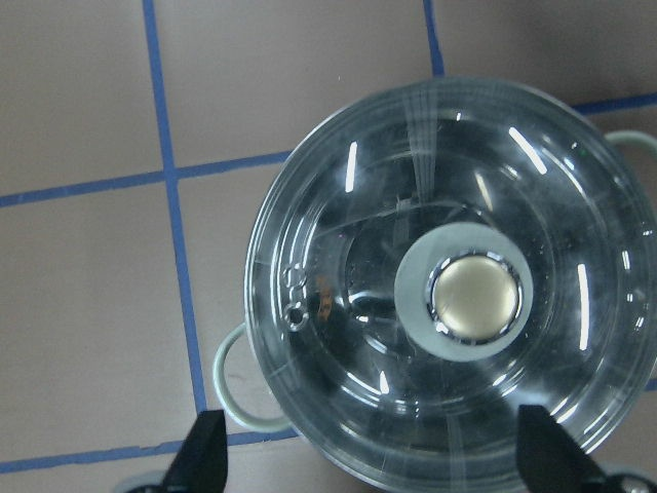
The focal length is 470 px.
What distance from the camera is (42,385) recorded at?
426 millimetres

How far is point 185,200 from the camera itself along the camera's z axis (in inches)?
16.45

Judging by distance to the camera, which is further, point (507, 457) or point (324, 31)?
point (324, 31)

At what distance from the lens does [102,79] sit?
422 millimetres

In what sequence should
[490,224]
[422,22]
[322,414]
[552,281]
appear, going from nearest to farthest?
[322,414], [552,281], [490,224], [422,22]

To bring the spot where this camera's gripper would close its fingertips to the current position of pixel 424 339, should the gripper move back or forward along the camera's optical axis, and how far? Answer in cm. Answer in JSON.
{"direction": "forward", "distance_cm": 6.9}

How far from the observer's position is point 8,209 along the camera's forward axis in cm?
42.7

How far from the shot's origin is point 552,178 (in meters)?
0.296

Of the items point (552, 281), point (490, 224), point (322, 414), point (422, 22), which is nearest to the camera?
point (322, 414)

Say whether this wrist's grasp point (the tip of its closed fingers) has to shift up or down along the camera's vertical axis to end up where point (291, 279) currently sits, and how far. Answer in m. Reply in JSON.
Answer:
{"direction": "up", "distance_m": 0.037}

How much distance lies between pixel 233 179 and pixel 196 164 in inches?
1.39

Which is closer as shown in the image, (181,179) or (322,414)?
(322,414)

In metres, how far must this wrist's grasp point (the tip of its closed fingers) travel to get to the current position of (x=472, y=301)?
0.081

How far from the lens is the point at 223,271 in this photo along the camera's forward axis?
0.416 m

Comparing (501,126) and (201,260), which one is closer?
(501,126)

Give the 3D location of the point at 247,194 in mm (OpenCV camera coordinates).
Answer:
(-74, -45, 415)

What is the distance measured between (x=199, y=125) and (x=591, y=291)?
331 millimetres

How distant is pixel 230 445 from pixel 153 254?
18.1cm

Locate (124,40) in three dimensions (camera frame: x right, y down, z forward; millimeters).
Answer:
(-185, -182, 421)

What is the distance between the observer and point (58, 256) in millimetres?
425

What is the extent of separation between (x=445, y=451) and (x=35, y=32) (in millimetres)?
485

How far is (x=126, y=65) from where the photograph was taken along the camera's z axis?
42.1 centimetres

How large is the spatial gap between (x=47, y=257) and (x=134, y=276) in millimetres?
82

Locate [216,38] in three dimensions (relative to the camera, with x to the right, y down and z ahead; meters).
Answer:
(-0.102, -0.182, 0.416)

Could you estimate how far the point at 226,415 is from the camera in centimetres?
41.3

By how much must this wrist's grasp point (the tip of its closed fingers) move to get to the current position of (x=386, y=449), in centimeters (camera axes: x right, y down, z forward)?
(2.1, 6.6, 12.9)

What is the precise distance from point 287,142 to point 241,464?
285 millimetres
